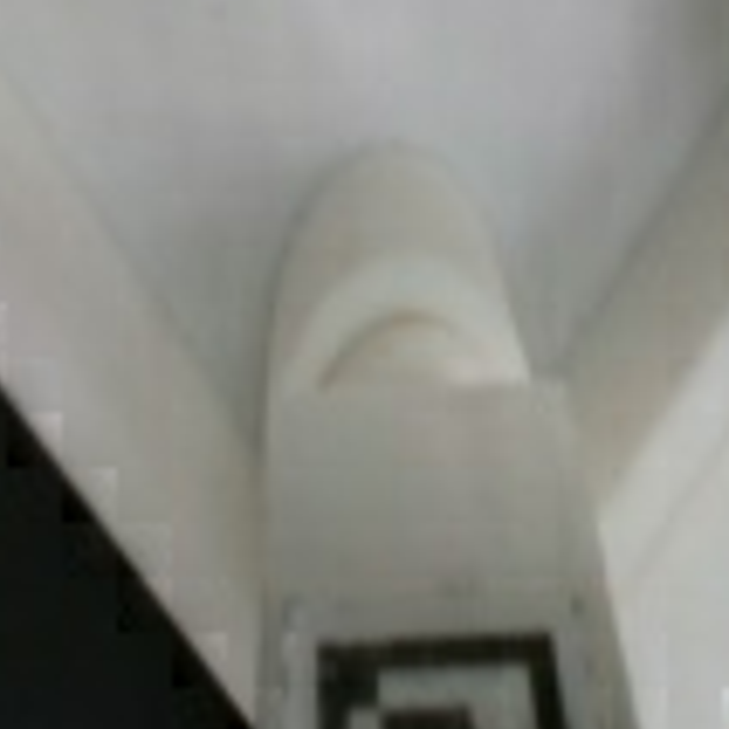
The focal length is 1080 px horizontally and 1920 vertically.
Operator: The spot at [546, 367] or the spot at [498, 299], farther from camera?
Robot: the spot at [546, 367]
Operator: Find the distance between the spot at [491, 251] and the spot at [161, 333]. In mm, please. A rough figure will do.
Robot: 45 millimetres
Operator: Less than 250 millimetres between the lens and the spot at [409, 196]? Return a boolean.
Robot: true
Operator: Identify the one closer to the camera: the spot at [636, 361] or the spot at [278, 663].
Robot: the spot at [278, 663]
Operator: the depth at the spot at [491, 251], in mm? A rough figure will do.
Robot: 148 millimetres
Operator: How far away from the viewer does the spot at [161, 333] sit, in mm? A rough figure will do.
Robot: 148 millimetres
